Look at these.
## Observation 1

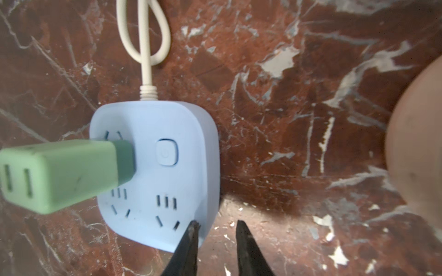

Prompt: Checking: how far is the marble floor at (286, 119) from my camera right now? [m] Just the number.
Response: 0.101

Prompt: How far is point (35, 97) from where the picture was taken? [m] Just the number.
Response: 0.185

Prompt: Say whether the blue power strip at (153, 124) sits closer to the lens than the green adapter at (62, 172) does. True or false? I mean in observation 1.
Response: False

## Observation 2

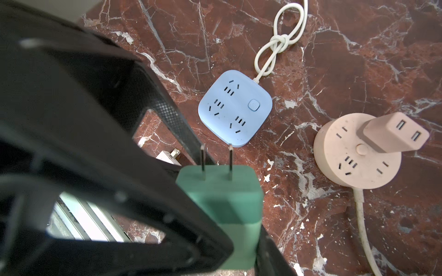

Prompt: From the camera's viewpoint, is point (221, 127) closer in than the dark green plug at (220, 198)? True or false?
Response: False

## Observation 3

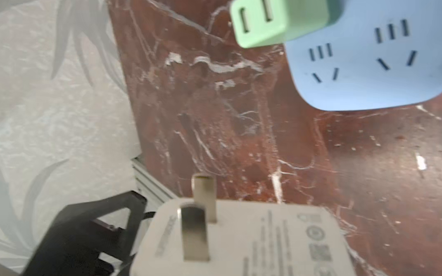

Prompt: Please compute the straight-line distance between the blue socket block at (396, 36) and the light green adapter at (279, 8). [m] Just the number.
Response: 0.061

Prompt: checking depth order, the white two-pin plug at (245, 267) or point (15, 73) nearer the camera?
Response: white two-pin plug at (245, 267)

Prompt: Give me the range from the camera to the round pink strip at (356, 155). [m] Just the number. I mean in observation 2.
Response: 0.218

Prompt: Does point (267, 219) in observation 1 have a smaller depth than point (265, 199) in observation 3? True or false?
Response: True

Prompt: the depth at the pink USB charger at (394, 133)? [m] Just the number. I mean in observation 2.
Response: 0.176

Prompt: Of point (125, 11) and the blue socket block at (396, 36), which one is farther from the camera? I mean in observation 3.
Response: point (125, 11)

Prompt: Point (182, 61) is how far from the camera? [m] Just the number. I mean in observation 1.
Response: 0.118

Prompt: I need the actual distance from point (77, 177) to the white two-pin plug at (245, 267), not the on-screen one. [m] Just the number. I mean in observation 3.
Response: 0.654

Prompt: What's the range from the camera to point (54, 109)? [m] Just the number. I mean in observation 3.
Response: 0.581

